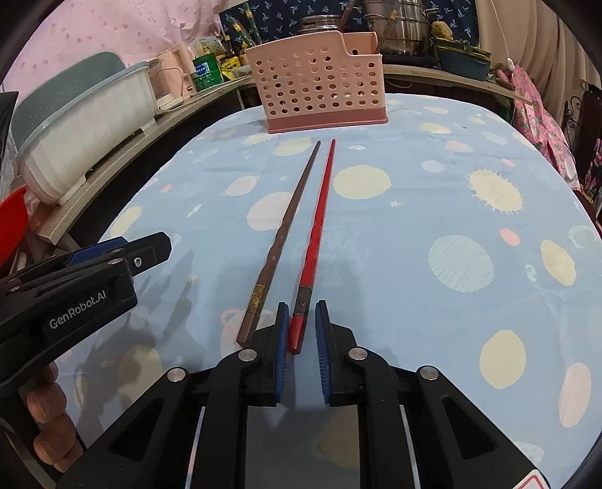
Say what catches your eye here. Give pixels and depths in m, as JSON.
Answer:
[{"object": "red chopstick", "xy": [320, 222], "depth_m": 0.172}, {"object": "brown chopstick", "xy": [281, 236], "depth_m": 0.172}, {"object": "blue patterned tablecloth", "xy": [452, 211], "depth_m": 0.155}, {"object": "pink perforated utensil basket", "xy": [320, 94], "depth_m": 0.267}]

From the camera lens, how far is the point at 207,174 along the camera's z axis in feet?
0.910

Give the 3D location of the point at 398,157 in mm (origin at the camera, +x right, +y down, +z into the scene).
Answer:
(100, -100, 215)

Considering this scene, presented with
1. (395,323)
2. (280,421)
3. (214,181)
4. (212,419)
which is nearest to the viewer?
(212,419)

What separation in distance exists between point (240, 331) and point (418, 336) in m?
0.101

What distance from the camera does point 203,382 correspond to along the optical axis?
67 millimetres

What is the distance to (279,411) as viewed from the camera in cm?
9.7

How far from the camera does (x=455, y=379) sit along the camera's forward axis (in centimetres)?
8.6

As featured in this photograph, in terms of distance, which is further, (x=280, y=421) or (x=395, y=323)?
(x=395, y=323)

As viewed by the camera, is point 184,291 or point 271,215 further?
point 271,215

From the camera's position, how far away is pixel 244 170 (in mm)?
257

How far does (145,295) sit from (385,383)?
19.1 centimetres

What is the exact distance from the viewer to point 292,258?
0.517 ft

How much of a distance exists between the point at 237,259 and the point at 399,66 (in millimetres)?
890

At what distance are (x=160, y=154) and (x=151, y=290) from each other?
2.136 ft

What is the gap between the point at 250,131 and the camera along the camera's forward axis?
0.353m

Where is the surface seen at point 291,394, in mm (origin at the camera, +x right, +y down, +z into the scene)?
(-5, 71, 102)

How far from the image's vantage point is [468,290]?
0.374 ft
